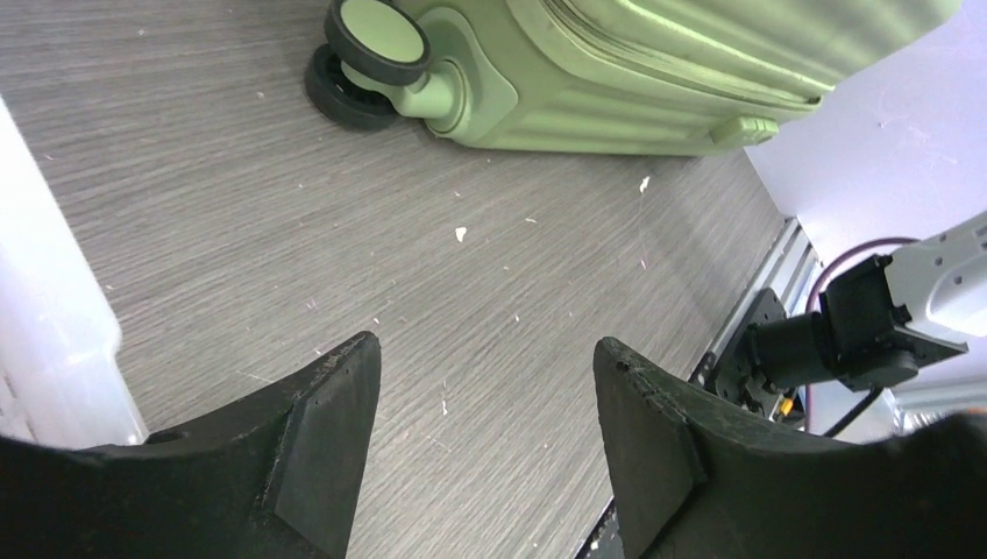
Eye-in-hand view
The double wheel at 375,37 is positioned to the gripper's left.
Measured along the approach axis, the fingertips are short of the double wheel at 375,37 by 172 mm.
